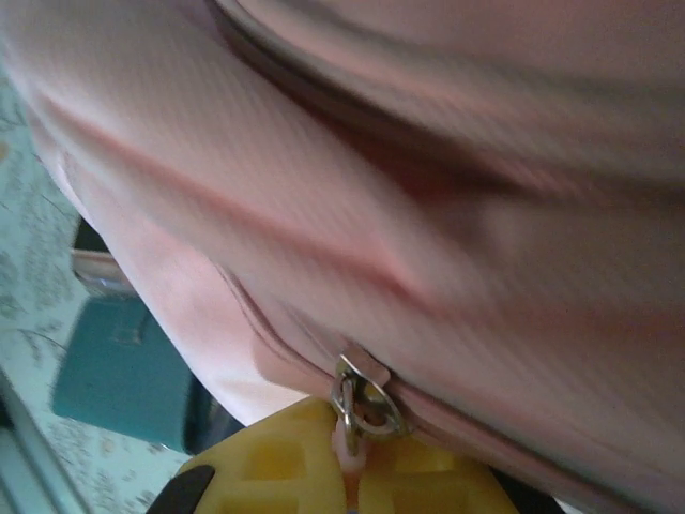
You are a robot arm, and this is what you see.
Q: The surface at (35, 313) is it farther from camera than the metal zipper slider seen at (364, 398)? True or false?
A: True.
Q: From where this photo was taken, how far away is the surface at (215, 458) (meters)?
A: 0.064 m.
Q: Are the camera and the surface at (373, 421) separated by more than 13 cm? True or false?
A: False.
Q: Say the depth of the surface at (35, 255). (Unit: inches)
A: 12.4 in.
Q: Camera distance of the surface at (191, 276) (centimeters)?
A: 10.7 cm.
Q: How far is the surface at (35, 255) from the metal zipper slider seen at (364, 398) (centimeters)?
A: 34.3 cm.
